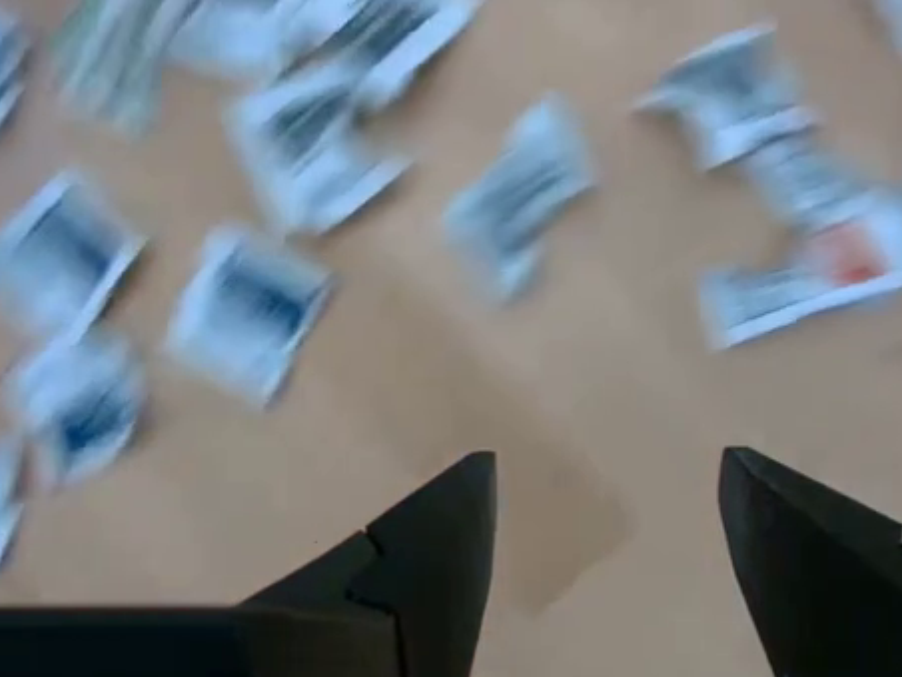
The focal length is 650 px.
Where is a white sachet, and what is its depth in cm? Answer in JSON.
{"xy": [497, 216], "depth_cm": 21.0}
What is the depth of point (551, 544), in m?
0.21
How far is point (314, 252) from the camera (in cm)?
22.7
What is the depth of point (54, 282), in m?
0.24
